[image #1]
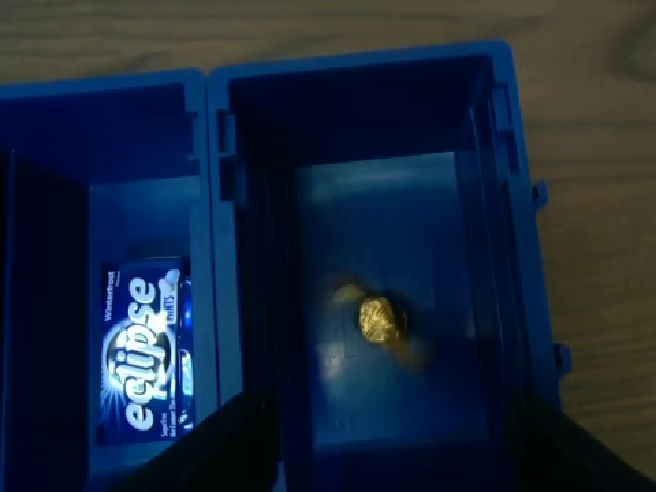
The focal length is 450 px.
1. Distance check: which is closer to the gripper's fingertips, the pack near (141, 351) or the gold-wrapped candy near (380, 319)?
gold-wrapped candy
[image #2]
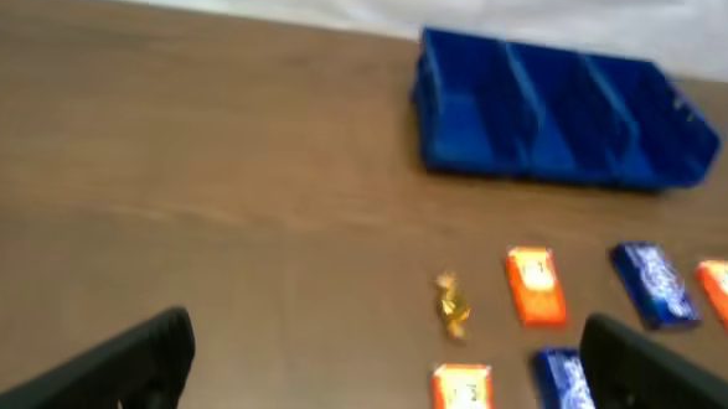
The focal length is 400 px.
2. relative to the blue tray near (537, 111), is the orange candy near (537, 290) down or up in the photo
down
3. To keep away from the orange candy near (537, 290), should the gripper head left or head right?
left
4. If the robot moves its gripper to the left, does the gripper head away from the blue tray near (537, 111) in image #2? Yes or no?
yes
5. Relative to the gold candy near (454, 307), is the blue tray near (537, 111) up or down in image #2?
up
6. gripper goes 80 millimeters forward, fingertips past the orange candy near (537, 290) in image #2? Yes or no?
no
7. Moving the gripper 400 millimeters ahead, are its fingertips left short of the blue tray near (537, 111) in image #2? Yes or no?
no
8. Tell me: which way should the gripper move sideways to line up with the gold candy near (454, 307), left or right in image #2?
right
